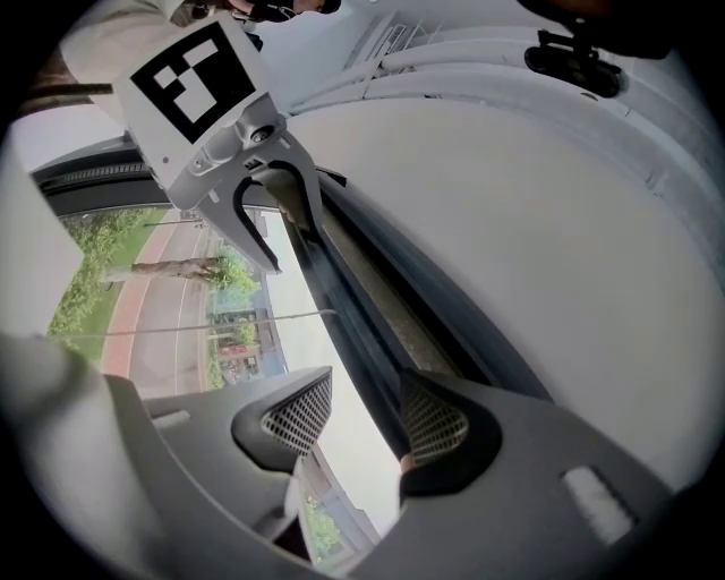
| camera-to-spot at 295,182 distance | 134 mm |
| the spot at 249,146 camera range | 88 mm |
| the spot at 501,283–the spot at 269,155 distance | 341 mm |
| camera proximity the spot at 503,159 vs the spot at 269,155 | the spot at 269,155 |
| the spot at 384,163 depth value | 404 mm |
